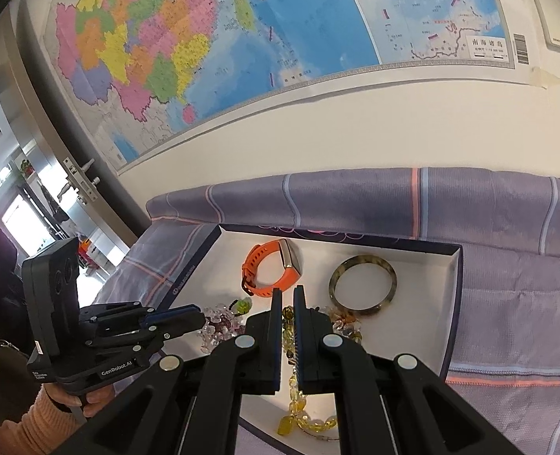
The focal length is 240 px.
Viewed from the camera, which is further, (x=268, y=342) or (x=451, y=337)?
(x=451, y=337)

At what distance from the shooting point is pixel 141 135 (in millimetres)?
418

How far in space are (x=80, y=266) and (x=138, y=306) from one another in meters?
4.09

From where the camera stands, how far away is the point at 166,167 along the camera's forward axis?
1.529ft

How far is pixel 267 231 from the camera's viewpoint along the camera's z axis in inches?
11.02

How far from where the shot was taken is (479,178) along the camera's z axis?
0.18 metres

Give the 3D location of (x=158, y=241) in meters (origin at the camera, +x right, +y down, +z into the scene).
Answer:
(-0.246, 0.027, 0.445)

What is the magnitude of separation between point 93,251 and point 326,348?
3390 millimetres

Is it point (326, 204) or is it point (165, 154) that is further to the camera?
point (165, 154)

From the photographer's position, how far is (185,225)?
435 millimetres

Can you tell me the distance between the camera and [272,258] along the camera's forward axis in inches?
10.88

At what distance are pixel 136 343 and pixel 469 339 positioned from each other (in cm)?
24.9

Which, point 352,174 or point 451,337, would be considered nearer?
point 451,337

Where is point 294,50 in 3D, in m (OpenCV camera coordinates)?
(0.013, -0.175, 0.191)

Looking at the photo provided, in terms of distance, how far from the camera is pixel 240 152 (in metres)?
0.34

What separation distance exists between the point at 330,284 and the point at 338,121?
0.17 meters

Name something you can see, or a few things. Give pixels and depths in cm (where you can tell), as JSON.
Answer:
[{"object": "yellow bead necklace", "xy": [295, 407]}, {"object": "doorway", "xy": [48, 183]}, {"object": "mottled bangle", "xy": [363, 286]}, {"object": "orange smartwatch", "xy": [273, 265], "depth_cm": 26.7}]

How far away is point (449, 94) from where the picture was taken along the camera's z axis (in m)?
0.15
